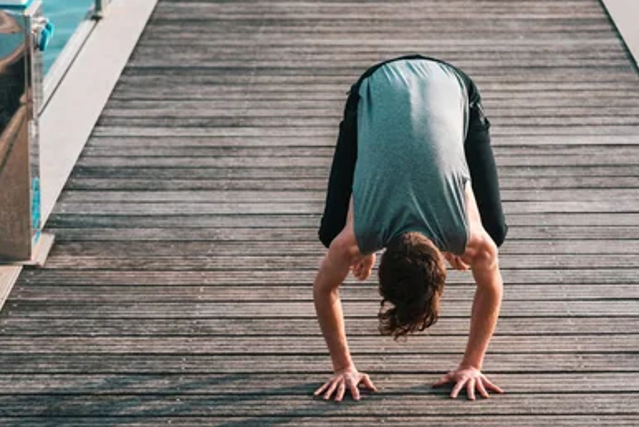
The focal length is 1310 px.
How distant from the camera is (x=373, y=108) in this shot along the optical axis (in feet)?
12.5

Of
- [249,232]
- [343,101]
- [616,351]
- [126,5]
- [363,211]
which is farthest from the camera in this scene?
[126,5]

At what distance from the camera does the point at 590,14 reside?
764 centimetres

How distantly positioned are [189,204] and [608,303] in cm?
183

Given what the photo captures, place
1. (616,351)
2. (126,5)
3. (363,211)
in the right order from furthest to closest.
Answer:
(126,5), (616,351), (363,211)

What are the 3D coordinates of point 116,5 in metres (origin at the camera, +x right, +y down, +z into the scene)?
(-1.20, -1.23, 7.76)

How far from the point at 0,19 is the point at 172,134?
1.67 meters

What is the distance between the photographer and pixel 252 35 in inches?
291

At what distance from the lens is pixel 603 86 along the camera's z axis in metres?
6.65

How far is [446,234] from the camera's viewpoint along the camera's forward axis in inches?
144

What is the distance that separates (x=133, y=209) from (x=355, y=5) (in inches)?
112

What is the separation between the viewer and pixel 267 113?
640 centimetres

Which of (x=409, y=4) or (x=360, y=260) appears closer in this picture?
(x=360, y=260)

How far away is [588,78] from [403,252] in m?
3.60

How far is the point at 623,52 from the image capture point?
7073 millimetres

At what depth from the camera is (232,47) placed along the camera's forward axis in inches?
284

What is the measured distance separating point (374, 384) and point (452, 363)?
0.30 metres

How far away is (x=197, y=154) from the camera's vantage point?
598 centimetres

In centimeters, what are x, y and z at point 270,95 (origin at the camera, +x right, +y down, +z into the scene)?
(-25, -60, 662)

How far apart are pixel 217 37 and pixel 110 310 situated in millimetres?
2957

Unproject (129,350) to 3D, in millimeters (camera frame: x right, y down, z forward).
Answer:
(-645, 465, 4502)

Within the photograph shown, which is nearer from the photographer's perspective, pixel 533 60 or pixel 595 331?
pixel 595 331

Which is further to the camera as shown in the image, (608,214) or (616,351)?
(608,214)
